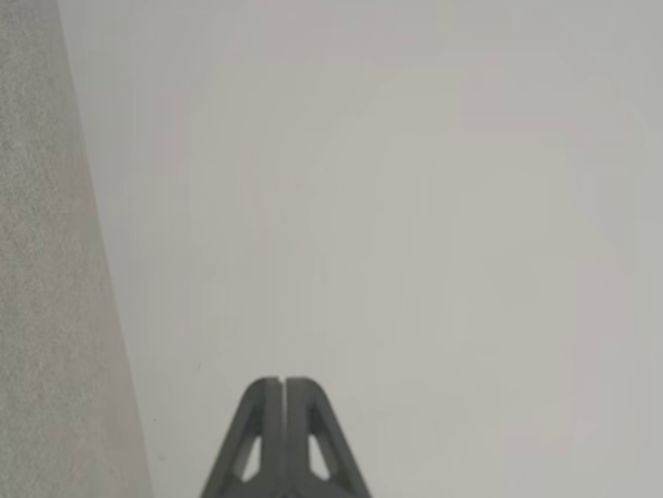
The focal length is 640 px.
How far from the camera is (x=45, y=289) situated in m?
0.300

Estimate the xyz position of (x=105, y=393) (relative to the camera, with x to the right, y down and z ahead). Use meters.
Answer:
(-0.148, 0.093, 0.397)

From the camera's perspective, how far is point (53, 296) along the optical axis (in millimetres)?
310

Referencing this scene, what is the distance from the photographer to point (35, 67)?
1.014 ft

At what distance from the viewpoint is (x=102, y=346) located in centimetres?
39.7

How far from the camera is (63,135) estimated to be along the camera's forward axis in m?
0.341

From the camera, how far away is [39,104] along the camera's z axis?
1.011 feet

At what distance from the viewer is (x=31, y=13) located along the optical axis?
1.014 feet

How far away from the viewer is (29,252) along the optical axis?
28.4cm

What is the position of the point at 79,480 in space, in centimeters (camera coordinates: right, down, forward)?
(-14.1, 12.9, 33.7)

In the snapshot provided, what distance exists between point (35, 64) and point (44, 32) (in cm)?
3.0

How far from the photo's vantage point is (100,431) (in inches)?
15.06

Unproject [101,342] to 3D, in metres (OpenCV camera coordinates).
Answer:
(-0.147, 0.059, 0.391)
